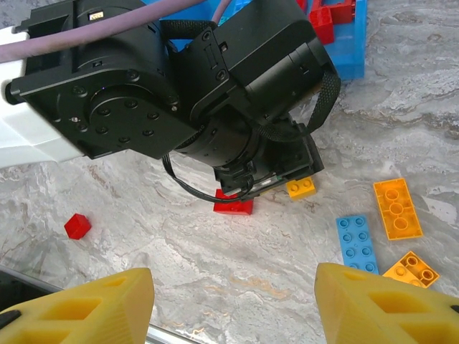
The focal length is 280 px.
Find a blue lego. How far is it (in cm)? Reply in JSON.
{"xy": [356, 243], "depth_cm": 30.0}
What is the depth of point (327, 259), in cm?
32.2
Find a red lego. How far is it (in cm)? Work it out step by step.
Location: (77, 227)
Opposite edges: (69, 220), (85, 234)
Size in pixels = √((85 - 69)² + (234 - 220)²) = 21 px
True size ≈ 3.5 cm
Depth = focal length · true size / size in pixels = 280 · 3.5 / 21 = 46.7 cm
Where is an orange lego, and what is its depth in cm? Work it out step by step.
Location: (396, 204)
Opposite edges: (389, 181), (406, 238)
Size in pixels = √((406 - 389)² + (238 - 181)²) = 59 px
True size ≈ 6.2 cm
Depth = focal length · true size / size in pixels = 280 · 6.2 / 59 = 29.4 cm
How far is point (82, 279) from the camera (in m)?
0.454
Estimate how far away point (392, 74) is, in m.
0.371
